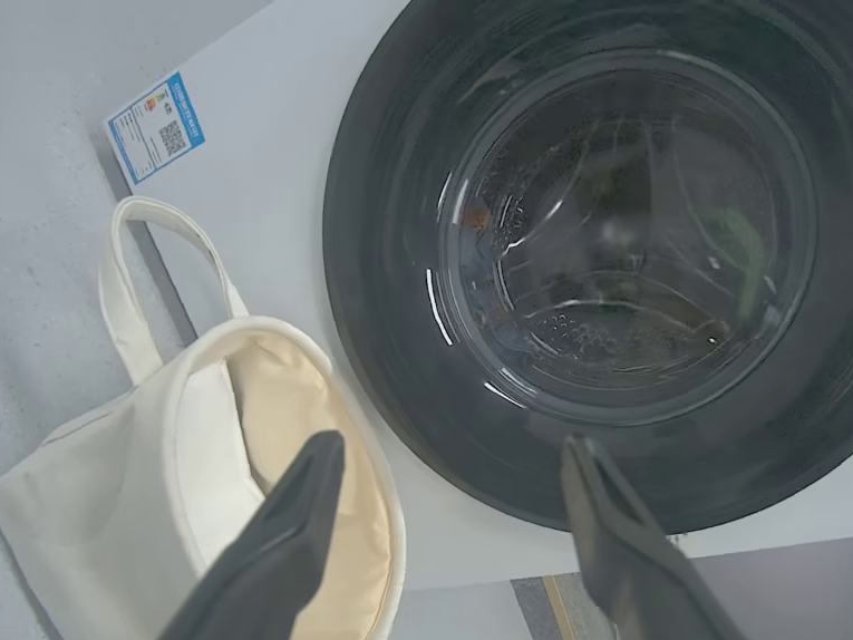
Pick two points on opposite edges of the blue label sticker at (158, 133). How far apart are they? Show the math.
Physical size ≈ 6.5 cm
Edges: (138, 101), (174, 158)
Size in pixels = √((174 − 138)² + (158 − 101)²) = 67 px
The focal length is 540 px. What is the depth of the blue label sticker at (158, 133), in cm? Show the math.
Distance = focal length × physical size / size in pixels = 540 × 6.5 / 67 = 52.4 cm
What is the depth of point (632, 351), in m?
0.48
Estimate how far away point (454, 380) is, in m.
0.50
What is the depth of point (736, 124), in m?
0.40
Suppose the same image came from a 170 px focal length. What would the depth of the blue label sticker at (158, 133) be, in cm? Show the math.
Distance = focal length × physical size / size in pixels = 170 × 6.5 / 67 = 16.5 cm
